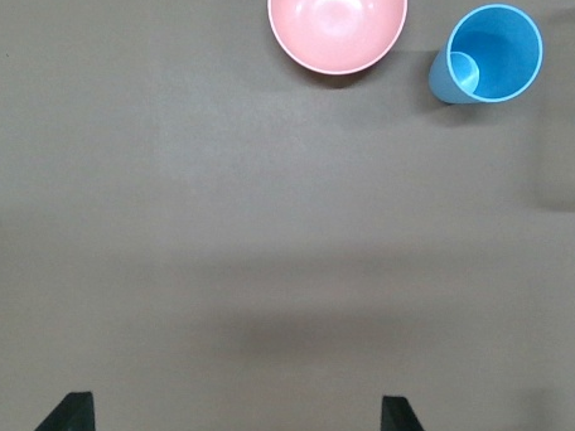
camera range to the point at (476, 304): 0.559 metres
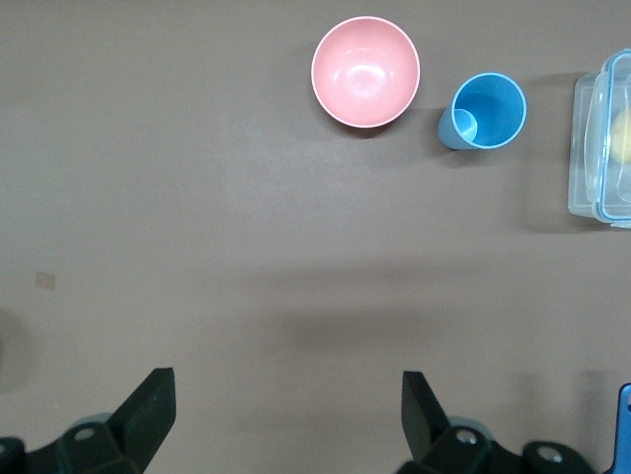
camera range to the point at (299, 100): 0.537 metres
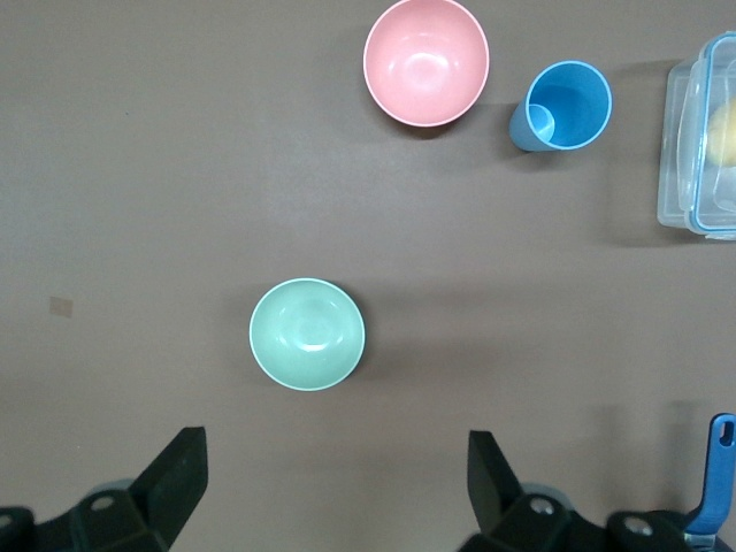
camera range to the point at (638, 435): 0.583 metres
